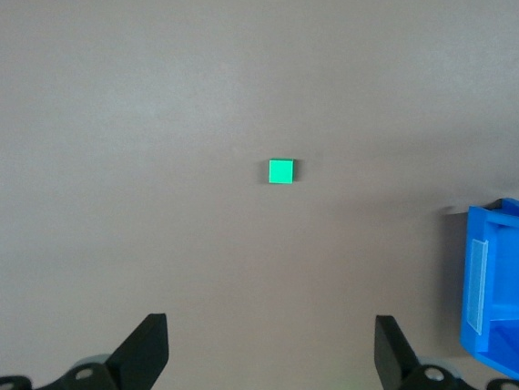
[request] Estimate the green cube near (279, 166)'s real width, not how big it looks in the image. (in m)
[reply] 0.037 m
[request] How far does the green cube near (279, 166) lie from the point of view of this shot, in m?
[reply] 0.578 m
